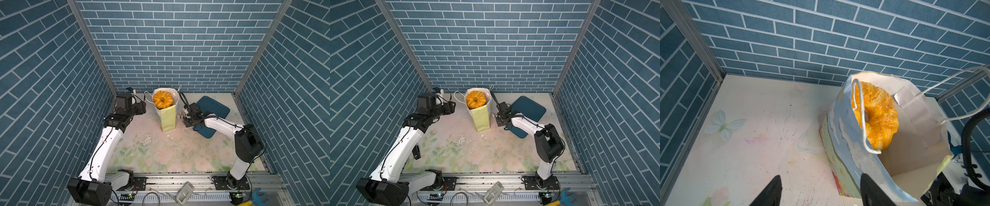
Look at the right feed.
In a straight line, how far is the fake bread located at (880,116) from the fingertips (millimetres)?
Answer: Approximately 180 millimeters.
